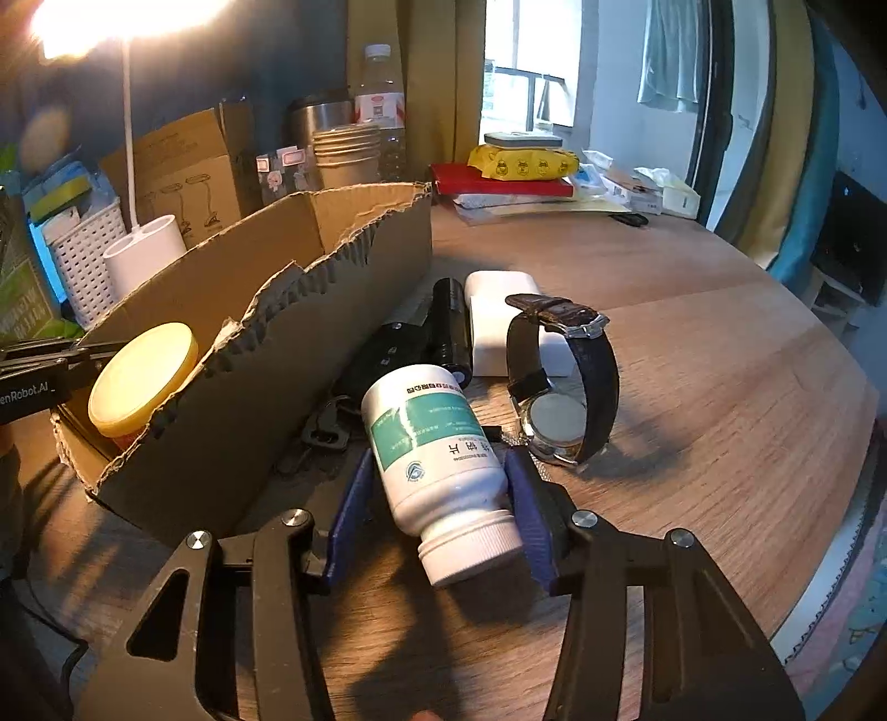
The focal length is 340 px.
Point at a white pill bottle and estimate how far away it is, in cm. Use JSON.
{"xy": [433, 443], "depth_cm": 10.6}
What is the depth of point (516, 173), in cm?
36.9
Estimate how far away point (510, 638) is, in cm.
9.2
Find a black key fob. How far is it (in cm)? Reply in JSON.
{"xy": [383, 355], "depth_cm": 17.8}
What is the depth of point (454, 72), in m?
0.339
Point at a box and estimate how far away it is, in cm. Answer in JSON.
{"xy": [266, 344], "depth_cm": 11.7}
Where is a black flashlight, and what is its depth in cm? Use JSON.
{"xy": [452, 328], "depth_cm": 19.3}
